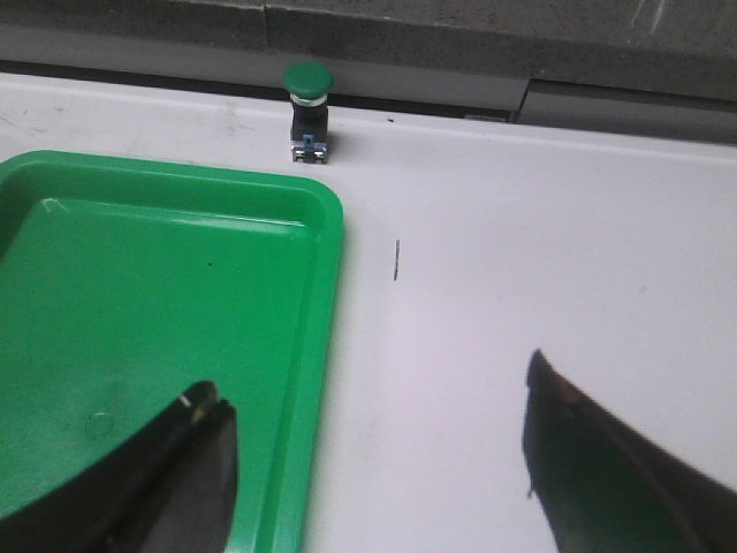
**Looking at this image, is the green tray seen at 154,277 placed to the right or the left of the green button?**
left

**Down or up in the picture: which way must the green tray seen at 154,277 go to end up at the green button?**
up

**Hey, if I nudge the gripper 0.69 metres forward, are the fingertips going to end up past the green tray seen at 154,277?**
yes

